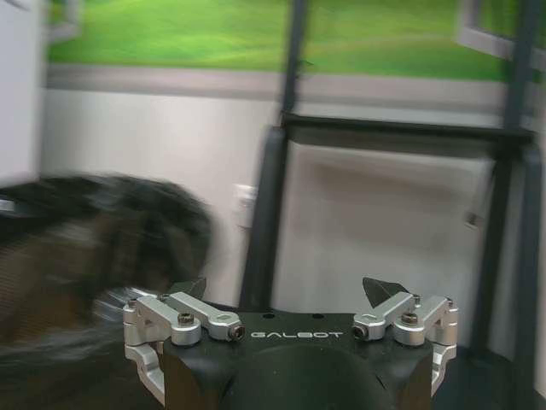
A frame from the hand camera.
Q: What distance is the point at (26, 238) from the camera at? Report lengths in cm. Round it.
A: around 29 cm
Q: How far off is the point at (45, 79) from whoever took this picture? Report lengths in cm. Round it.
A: around 112 cm
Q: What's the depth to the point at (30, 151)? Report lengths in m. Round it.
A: around 0.87 m
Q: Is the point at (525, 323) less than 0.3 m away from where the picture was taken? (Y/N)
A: N
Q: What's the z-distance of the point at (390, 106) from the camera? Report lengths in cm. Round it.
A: around 91 cm
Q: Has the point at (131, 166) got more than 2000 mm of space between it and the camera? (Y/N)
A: N
